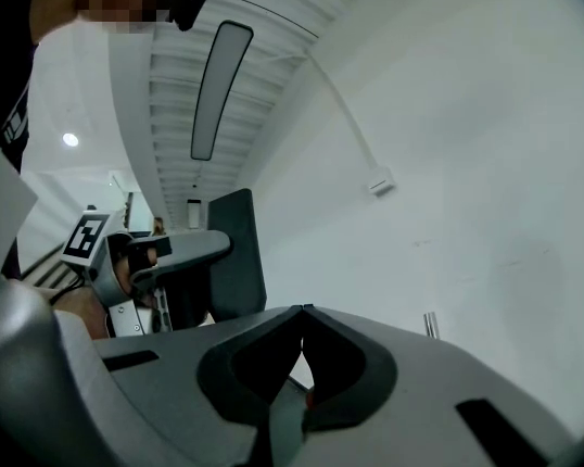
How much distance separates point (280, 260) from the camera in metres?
1.291

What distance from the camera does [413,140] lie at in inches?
17.19

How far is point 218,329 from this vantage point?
0.073m

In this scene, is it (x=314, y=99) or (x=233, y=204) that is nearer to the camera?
(x=233, y=204)

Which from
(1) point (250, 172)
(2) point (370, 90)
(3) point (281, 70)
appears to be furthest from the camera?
(1) point (250, 172)

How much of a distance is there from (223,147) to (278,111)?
87.8 centimetres

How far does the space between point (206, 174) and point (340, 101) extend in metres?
2.140

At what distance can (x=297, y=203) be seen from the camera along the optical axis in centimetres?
105.5

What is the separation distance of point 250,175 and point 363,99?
1561 millimetres

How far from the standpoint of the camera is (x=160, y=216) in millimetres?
2673

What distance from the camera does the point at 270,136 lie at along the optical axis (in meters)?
1.399

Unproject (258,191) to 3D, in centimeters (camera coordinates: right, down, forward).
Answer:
(-34.4, -42.6, 163.6)

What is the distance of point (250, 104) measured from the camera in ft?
4.281

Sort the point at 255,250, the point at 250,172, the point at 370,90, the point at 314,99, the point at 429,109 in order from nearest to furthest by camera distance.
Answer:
the point at 255,250
the point at 429,109
the point at 370,90
the point at 314,99
the point at 250,172

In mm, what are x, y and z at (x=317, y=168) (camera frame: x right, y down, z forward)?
(143, -369, 881)

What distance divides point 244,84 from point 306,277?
5.420 feet

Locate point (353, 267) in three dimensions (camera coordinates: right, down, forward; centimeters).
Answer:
(27.6, 15.8, 70.7)

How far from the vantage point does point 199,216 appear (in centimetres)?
271.2

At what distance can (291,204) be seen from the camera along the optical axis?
1127mm

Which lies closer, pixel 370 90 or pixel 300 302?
pixel 370 90

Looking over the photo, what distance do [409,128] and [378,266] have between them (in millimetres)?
545

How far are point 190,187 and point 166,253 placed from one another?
281.5cm

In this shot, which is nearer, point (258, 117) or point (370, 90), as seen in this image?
point (370, 90)
